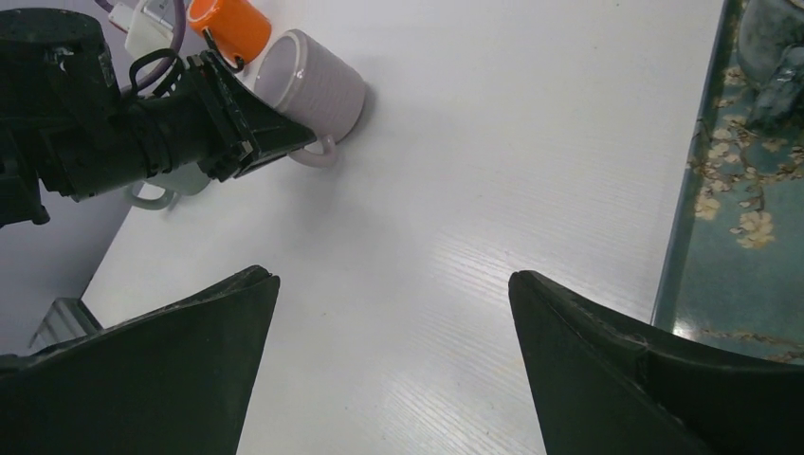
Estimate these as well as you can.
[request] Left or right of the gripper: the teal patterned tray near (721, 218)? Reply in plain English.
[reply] The teal patterned tray near (721, 218) lies to the gripper's right.
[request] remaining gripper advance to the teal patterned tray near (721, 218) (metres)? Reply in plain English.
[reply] Counting only the direction the gripper points, the teal patterned tray near (721, 218) is ahead of the jaw tips by 0.095 meters.
